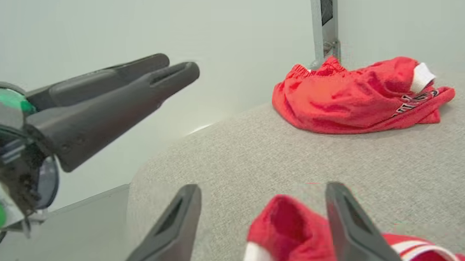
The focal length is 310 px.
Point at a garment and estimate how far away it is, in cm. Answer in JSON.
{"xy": [380, 97], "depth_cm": 30.6}
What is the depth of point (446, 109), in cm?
36.8
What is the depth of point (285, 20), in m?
0.822
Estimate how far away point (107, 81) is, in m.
0.200
